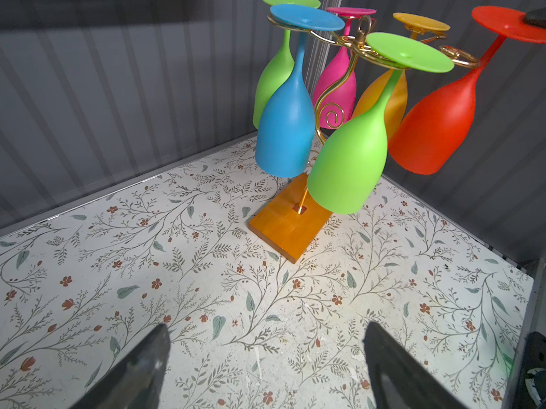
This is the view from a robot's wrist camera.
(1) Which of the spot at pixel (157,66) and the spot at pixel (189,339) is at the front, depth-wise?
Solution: the spot at pixel (189,339)
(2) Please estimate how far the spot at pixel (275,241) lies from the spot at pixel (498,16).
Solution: ~39.5 centimeters
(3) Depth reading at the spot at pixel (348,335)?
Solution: ~37.9 centimeters
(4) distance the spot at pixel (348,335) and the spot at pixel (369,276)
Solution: ~11.9 centimeters
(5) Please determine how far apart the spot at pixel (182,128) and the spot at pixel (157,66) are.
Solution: ~14.4 centimeters
